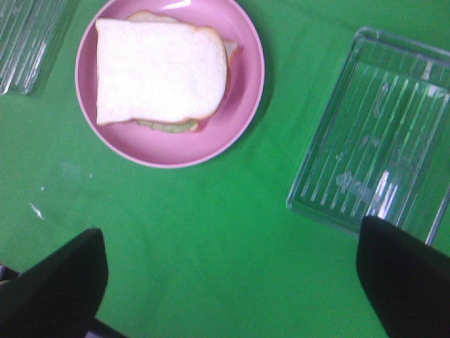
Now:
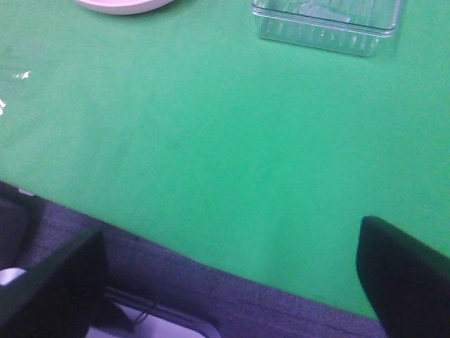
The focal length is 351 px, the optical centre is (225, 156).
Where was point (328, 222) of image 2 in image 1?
out of view
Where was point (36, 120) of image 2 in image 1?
hidden
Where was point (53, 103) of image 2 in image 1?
hidden
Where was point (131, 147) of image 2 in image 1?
[170, 295]
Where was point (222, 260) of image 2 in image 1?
out of view
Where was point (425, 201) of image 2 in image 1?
out of view
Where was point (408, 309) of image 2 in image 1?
on the gripper
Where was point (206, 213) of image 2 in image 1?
out of view
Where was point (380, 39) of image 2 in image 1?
hidden
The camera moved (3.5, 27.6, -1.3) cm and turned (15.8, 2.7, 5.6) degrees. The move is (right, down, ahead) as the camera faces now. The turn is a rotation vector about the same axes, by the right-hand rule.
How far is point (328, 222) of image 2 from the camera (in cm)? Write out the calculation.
In image 1: out of view, so can't triangulate
Depth by eye ≈ 31.6 cm
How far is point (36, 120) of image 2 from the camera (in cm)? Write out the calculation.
In image 1: hidden, so can't triangulate
Depth by eye ≈ 37.0 cm
